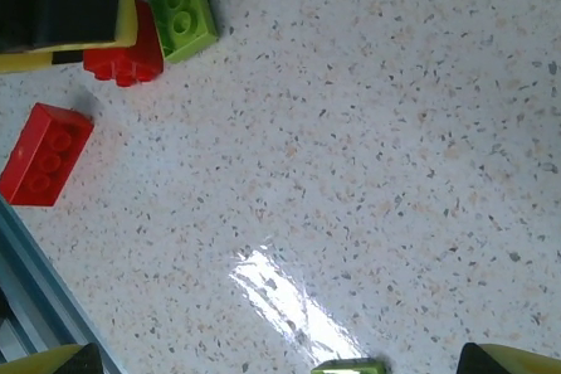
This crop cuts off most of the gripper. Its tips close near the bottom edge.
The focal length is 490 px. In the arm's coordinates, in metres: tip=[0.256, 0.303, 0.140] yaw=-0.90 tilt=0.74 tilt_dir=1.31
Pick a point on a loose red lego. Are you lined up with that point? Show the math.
Loose red lego: at (45, 154)
Spot straight below the gripper: (426, 297)
Offset right in the picture: about -0.218 m
Offset up in the picture: about 0.077 m
Picture right, in the arm's axes = (cos(yaw), sin(yaw)) = (cos(-0.90), sin(-0.90)) = (0.622, -0.783)
Picture up, in the arm's axes = (-sin(yaw), cos(yaw)) = (0.783, 0.622)
Move = offset right * picture right + offset up * picture up = -0.218 * (0.622, -0.783) + 0.077 * (0.783, 0.622) = (-0.075, 0.219) m
New position = tip + move = (0.256, 0.303) + (-0.075, 0.219) = (0.181, 0.522) m
Length of the move = sqrt((-0.075)^2 + 0.219^2) = 0.231 m
Lined up (within 0.02 m)? 0.231 >= 0.02, so no
